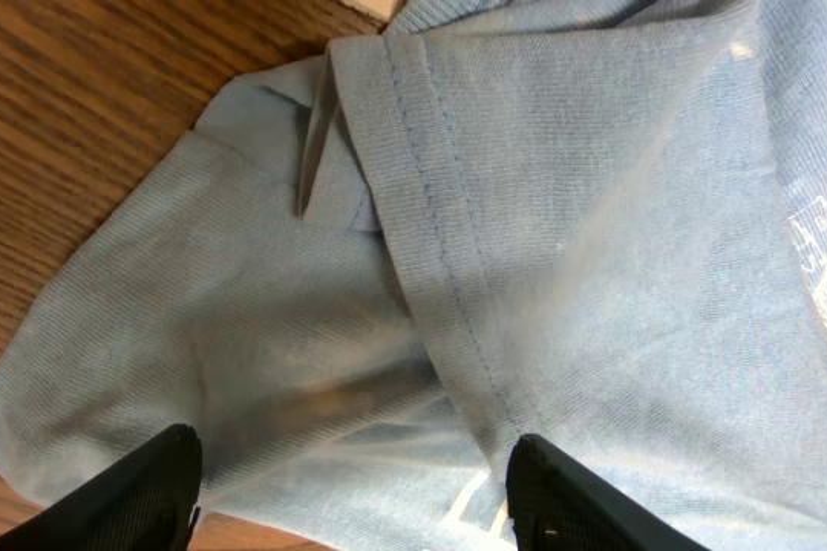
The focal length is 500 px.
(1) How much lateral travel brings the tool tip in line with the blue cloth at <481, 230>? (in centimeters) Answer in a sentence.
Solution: The lateral move that lines the hand up with the blue cloth at <481, 230> is 2.4 cm right.
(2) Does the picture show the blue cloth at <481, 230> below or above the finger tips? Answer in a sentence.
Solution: The blue cloth at <481, 230> appears above the finger tips in the picture.
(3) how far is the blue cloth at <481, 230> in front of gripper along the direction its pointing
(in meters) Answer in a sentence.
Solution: The approach depth from the fingertips to the blue cloth at <481, 230> is about 0.016 m.
